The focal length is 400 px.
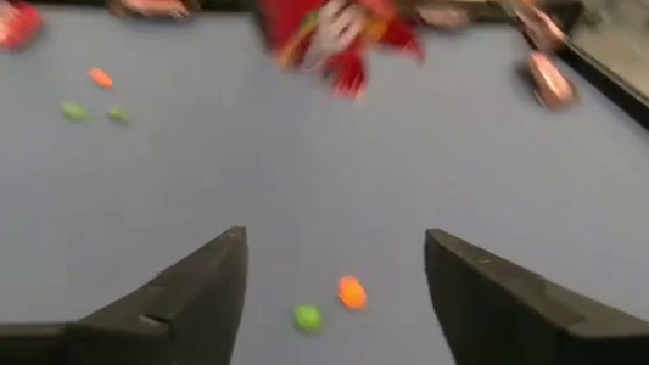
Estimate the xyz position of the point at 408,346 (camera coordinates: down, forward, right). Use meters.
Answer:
(0.090, 0.221, 0.046)

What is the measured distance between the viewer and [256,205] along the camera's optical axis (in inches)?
11.02

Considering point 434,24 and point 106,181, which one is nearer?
point 106,181

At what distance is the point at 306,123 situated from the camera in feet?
1.172

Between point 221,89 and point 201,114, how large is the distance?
0.047 m

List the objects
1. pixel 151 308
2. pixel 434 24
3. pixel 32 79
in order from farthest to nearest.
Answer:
pixel 434 24
pixel 32 79
pixel 151 308

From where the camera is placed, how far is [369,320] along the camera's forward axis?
228 millimetres

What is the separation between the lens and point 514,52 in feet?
1.722

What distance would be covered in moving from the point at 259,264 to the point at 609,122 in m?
0.398

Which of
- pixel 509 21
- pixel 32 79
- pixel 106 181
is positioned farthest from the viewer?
pixel 509 21

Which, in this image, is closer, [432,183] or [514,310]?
[514,310]

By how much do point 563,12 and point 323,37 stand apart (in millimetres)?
594

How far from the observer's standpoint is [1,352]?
1.32 inches

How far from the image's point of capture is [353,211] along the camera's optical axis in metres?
0.288

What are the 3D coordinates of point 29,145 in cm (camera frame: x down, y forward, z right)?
(-2.9, 29.3, -23.1)

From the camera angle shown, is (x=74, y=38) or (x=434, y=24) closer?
(x=74, y=38)

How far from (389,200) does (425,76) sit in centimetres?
21.0

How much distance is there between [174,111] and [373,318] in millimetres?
246

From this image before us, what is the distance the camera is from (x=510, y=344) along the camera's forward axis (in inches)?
2.83

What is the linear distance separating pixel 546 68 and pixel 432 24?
16.0 centimetres

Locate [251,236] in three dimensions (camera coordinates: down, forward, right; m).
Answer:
(0.036, 0.260, -0.049)

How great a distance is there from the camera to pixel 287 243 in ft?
0.850

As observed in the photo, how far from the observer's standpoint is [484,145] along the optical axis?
1.206 feet
